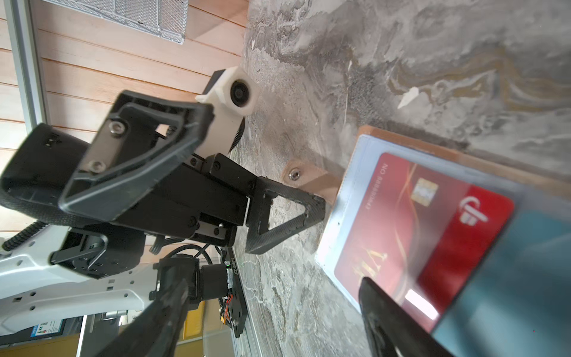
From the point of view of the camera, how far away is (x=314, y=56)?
0.680 ft

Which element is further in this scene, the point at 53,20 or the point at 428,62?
the point at 53,20

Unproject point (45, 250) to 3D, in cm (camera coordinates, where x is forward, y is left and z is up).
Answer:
(20.2, 22.9, -7.2)

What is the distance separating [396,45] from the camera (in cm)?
12.6

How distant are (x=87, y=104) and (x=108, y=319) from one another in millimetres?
743

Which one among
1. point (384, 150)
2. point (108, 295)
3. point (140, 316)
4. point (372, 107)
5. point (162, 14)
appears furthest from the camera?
point (162, 14)

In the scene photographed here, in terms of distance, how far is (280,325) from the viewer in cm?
23.6

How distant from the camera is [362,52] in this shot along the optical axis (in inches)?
5.92

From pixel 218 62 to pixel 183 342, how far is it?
3.212 ft

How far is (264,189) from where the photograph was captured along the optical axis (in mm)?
183

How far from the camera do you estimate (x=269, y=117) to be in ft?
1.021

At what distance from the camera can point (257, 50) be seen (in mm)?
384

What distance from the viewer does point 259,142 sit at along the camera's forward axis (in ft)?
1.137

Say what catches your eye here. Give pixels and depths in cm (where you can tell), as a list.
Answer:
- red credit card [417,222]: 9.9 cm
- teal card [509,278]

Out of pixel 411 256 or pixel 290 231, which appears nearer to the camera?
pixel 411 256

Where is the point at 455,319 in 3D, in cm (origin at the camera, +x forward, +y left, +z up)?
(8.3, -7.6, -5.6)

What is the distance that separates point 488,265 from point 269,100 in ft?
0.951
